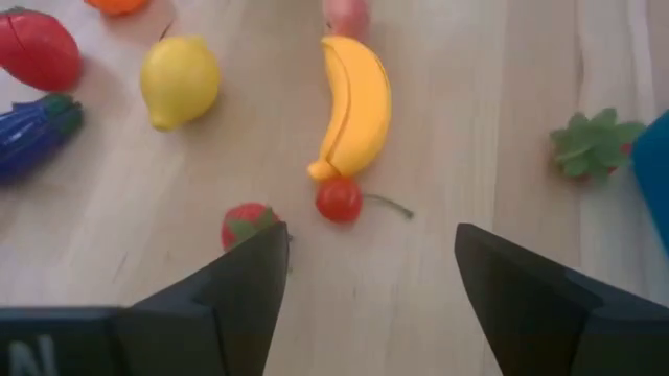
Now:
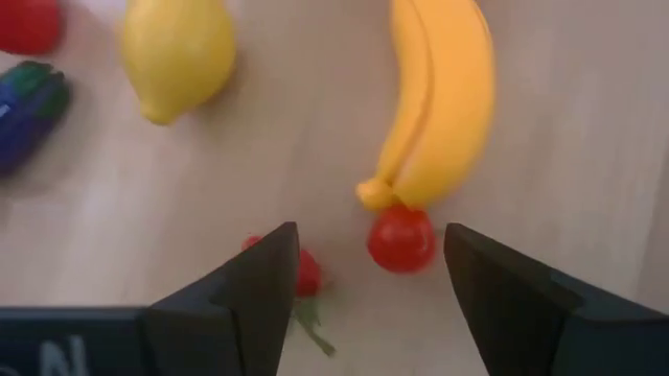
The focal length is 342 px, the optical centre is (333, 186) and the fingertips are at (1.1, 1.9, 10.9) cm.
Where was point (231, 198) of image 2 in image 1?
[215, 185]
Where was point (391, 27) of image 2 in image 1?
[326, 73]
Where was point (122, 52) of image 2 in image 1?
[143, 79]
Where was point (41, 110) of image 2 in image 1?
[63, 127]
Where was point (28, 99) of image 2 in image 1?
[55, 119]
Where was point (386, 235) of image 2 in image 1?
[329, 195]
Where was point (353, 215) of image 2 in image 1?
[305, 188]
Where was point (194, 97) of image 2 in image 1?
[190, 113]
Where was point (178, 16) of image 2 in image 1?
[184, 58]
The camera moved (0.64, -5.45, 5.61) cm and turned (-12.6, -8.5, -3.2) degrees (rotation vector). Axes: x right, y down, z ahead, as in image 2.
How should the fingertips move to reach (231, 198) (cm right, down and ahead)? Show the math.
In image 1: (215, 185)
Lens distortion: small
Without the rotation = (215, 185) rotated by (12.6, 8.5, 3.2) degrees = (270, 105)
Shift in y = 105 - 198 = -93 px
Pixels from centre = 105 - 186 = -81 px
Depth = (focal length * move down - pixels from centre * move ahead) / shift = (342 * (-5.45) - (-81) * 5.61) / (-93) = (-1863.9 - (-454.41)) / (-93) = -1409.49 / (-93) = 15.2 cm
Right of the camera = (x - centre x) * depth / focal length = (231 - 333) * 15.2 / 342 = -4.5 cm
Down from the camera = (y - centre y) * depth / focal length = (198 - 186) * 15.2 / 342 = 0.5 cm
From the fingertips = (right, down, depth) - fingertips = (-4.5, 0.5, 15.2) - (1.1, 1.9, 10.9) = (-5.6, -1.4, 4.3) cm
Between the fingers? no
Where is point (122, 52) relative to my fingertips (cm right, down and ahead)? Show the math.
In image 1: (143, 79)
Lens distortion: small
Without the rotation = (143, 79) rotated by (12.6, 8.5, 3.2) degrees = (198, -10)
Shift in x = 198 - 122 = 76 px
Pixels from centre = 198 - 333 = -135 px
Depth = (focal length * move right - pixels from centre * move ahead) / shift = (342 * 0.64 - (-135) * 5.61) / 76 = (218.88 - (-757.35)) / 76 = 976.23 / 76 = 12.8 cm
Right of the camera = (x - centre x) * depth / focal length = (122 - 333) * 12.8 / 342 = -7.9 cm
Down from the camera = (y - centre y) * depth / focal length = (52 - 186) * 12.8 / 342 = -5.0 cm
From the fingertips = (right, down, depth) - fingertips = (-7.9, -5.0, 12.8) - (1.1, 1.9, 10.9) = (-9.0, -6.9, 1.9) cm
Between the fingers? no
